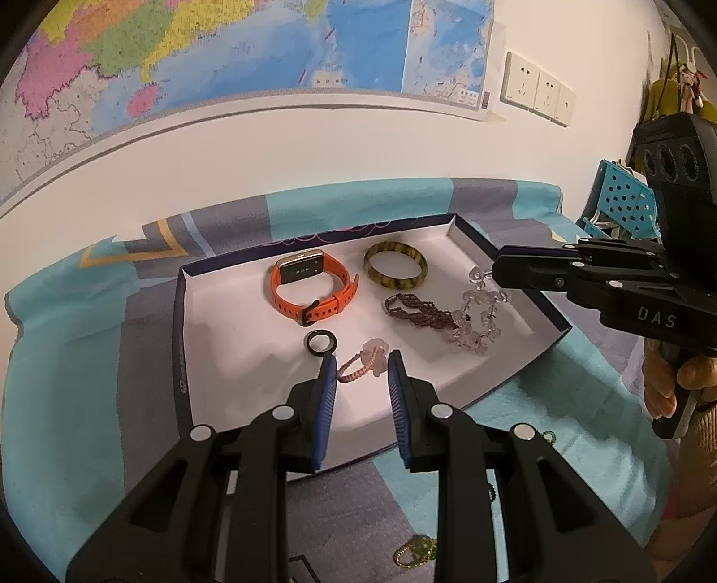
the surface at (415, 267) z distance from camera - 270 millimeters
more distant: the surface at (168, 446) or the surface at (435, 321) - the surface at (435, 321)
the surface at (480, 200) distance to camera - 397 millimeters
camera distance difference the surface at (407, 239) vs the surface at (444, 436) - 225 millimeters
